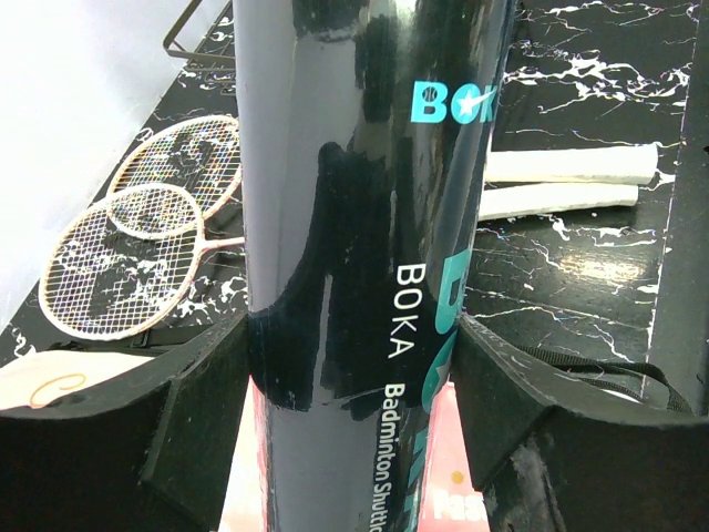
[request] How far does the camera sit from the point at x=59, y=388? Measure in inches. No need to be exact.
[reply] 18 in
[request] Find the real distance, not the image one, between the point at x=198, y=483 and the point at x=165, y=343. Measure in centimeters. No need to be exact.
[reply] 40 cm
